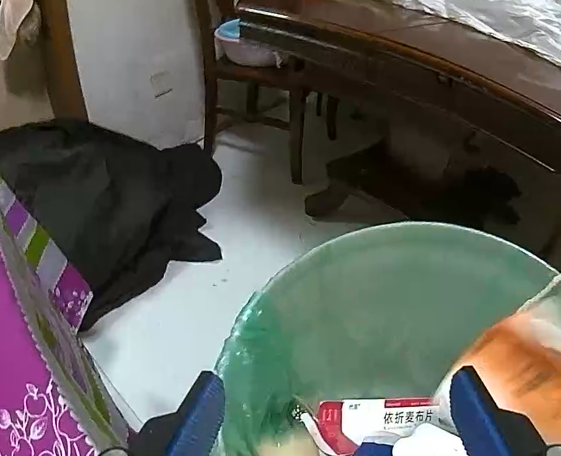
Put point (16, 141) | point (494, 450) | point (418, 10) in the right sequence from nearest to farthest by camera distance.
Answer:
1. point (494, 450)
2. point (418, 10)
3. point (16, 141)

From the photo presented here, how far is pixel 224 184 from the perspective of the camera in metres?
1.520

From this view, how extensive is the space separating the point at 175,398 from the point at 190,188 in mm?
758

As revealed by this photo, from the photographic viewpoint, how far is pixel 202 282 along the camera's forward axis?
1184 mm

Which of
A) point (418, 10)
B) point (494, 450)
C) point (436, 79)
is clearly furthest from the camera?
point (418, 10)

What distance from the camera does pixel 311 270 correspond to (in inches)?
9.37

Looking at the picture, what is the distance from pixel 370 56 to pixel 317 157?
1077 mm

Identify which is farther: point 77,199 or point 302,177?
point 302,177

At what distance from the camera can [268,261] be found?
4.037 feet

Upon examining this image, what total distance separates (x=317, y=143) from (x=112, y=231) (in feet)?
3.065

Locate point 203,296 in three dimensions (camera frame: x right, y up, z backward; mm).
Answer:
(-225, -192, -1149)

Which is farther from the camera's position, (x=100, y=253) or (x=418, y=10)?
(x=100, y=253)

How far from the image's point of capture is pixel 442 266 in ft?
0.869

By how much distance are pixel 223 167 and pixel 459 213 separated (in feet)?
3.050

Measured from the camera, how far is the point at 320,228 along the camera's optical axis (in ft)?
4.354

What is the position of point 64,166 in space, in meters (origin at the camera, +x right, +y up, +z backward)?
(-0.689, 0.210, -1.151)

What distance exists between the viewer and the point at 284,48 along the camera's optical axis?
2.197ft

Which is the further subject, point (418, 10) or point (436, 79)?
point (418, 10)

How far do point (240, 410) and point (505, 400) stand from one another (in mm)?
143

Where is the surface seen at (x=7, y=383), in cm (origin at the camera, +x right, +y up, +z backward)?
(-15.5, -7.8, -17.5)

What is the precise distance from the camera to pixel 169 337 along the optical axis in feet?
3.452

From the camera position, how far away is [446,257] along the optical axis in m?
0.262

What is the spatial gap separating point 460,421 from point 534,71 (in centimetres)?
59.3
